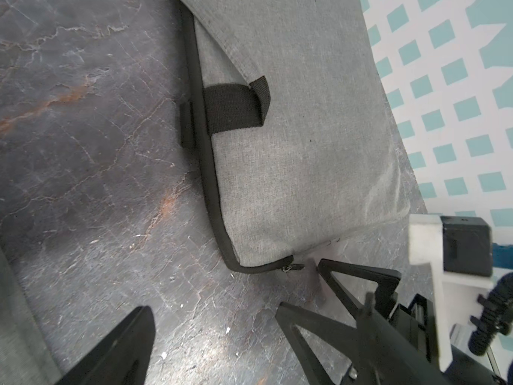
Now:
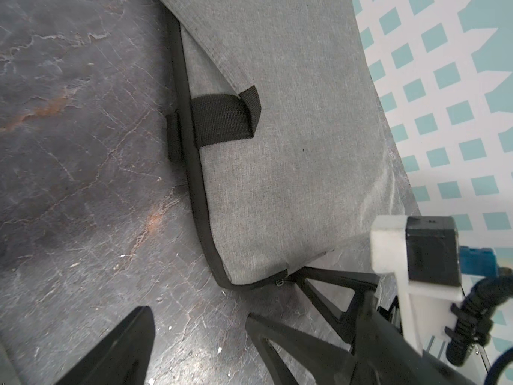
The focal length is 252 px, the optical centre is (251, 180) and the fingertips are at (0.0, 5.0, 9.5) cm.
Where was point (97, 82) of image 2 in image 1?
[115, 72]
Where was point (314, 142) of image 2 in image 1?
[321, 133]
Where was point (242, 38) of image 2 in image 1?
[252, 31]
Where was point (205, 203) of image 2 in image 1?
[216, 187]
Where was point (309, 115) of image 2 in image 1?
[316, 107]
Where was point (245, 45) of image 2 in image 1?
[255, 38]
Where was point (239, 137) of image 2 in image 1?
[249, 125]
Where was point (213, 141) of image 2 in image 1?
[224, 128]
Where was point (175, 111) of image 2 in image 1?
[188, 100]
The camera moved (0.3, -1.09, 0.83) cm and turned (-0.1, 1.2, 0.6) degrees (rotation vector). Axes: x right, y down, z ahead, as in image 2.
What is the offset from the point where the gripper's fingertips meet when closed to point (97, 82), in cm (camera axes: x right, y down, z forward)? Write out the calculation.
Match in image 1: (115, 72)
Lens distortion: small
With the camera's turn undone = (115, 72) rotated by (0.1, -1.2, -0.6) degrees = (107, 72)
Parallax in x = 107 − 97 = 10 px
Pixels from centre = 107 − 251 = -144 px
Depth = (focal length × move right − pixels from centre × move ahead) / parallax = (252 × 0.3 − (-144) × 0.83) / 10 = (75.6 − (-119.52)) / 10 = 195.12 / 10 = 19.5 cm
Right of the camera ≈ -11.9 cm
Down from the camera ≈ -7.1 cm
From the fingertips = (right, down, depth) − fingertips = (-11.9, -7.1, 19.5) − (0.0, 5.0, 9.5) = (-11.9, -12.1, 10.0) cm
Is that point where the fingertips would close? no
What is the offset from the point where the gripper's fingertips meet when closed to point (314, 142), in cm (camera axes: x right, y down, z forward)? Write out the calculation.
Match in image 1: (321, 133)
Lens distortion: small, but non-square pixels can throw off triangulation
Depth by eye ≈ 26.7 cm
Right of the camera ≈ 6.7 cm
Down from the camera ≈ -3.8 cm
From the fingertips = (right, down, depth) − fingertips = (6.7, -3.8, 26.7) − (0.0, 5.0, 9.5) = (6.7, -8.8, 17.2) cm
Is that point where the fingertips would close? no
